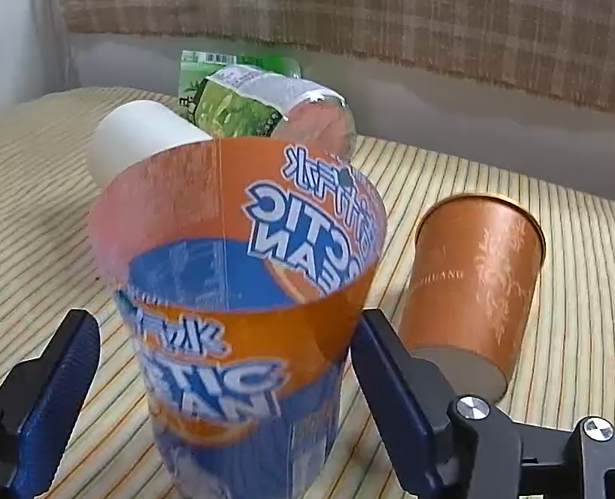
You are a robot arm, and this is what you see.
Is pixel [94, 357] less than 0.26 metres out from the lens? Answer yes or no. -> yes
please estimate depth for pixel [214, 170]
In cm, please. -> 12.2
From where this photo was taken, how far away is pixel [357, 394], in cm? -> 20.6
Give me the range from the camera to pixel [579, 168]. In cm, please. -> 39.0
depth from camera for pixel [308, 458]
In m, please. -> 0.131
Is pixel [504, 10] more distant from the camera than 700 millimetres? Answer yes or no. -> no
